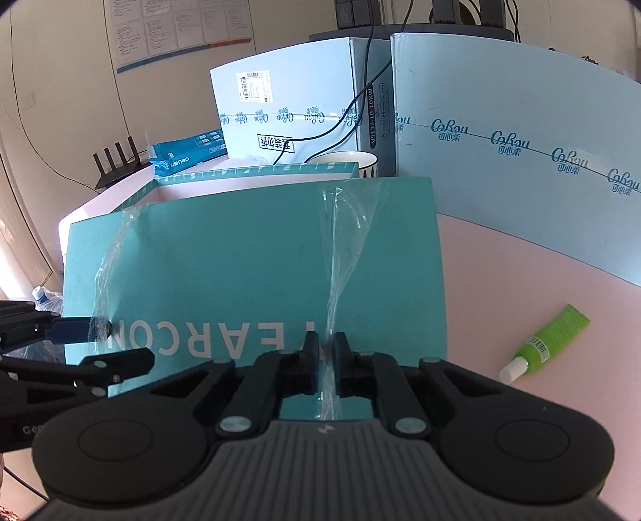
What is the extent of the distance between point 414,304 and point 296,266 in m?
0.067

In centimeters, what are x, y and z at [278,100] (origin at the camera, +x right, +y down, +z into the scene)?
(-9.0, -33.3, 53.1)

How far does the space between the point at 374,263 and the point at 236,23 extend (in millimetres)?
2555

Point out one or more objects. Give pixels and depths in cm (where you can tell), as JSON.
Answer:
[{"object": "white cup", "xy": [366, 169]}, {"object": "green tube", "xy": [549, 341], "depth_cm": 22.2}]

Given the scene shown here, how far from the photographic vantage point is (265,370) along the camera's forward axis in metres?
0.082

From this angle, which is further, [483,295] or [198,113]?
[198,113]

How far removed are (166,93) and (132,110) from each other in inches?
10.83

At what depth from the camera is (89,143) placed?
131.2 centimetres

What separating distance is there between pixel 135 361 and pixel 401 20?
455.2 centimetres

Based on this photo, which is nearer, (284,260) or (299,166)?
(284,260)

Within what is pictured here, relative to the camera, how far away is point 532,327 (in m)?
0.256

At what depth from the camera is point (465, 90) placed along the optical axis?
304 millimetres

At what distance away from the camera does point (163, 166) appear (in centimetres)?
75.4

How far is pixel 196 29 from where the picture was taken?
1499 millimetres

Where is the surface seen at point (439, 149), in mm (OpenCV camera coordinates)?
(164, -166, 378)

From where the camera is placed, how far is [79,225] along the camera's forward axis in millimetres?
196

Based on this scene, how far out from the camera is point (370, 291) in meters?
0.157

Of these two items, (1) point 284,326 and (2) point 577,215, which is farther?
(2) point 577,215
